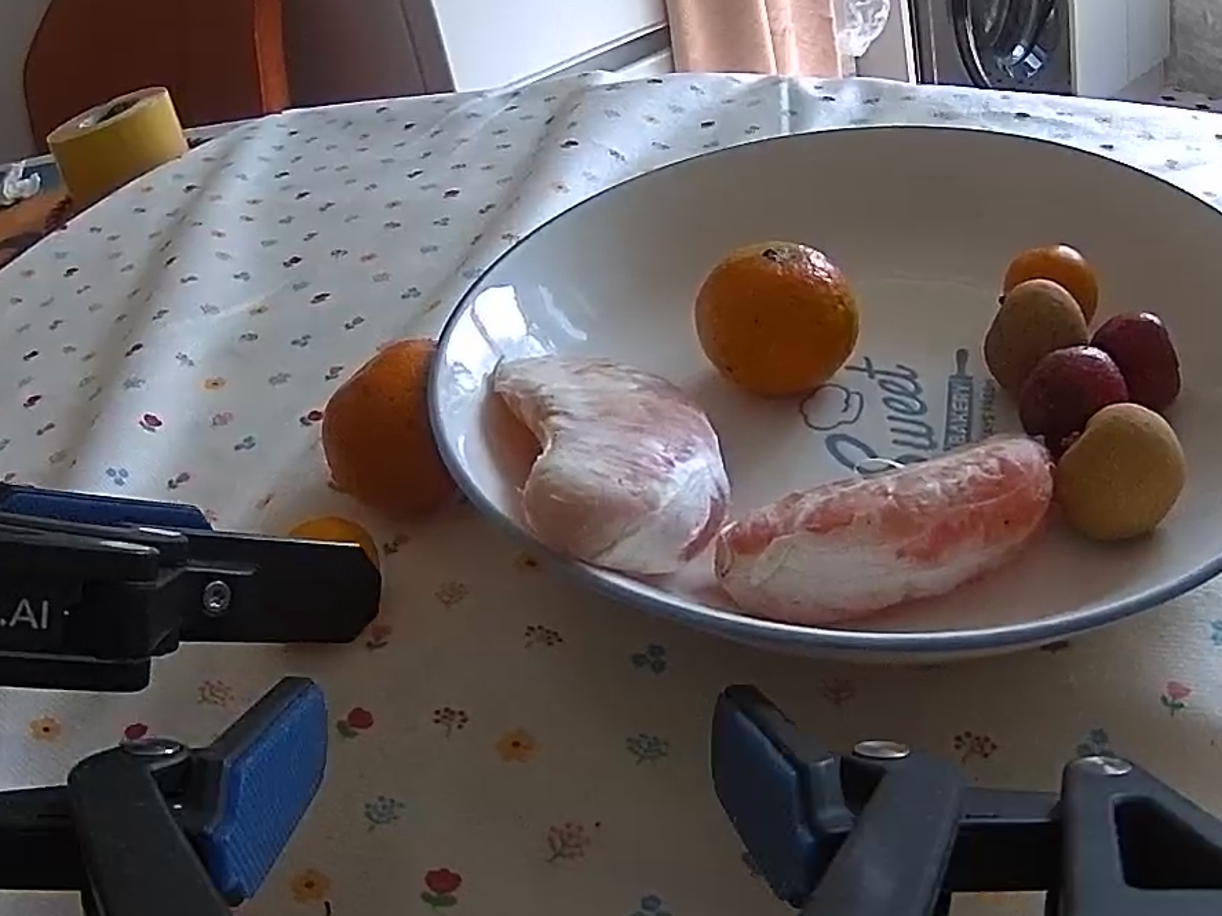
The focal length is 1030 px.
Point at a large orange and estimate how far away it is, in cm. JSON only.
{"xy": [773, 311], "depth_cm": 23.5}
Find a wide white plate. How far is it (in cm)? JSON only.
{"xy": [918, 212], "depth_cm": 27.8}
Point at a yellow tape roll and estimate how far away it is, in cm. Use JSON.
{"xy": [123, 138], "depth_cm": 54.1}
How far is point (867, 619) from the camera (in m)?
0.18
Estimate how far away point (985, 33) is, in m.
1.56
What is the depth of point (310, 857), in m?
0.18
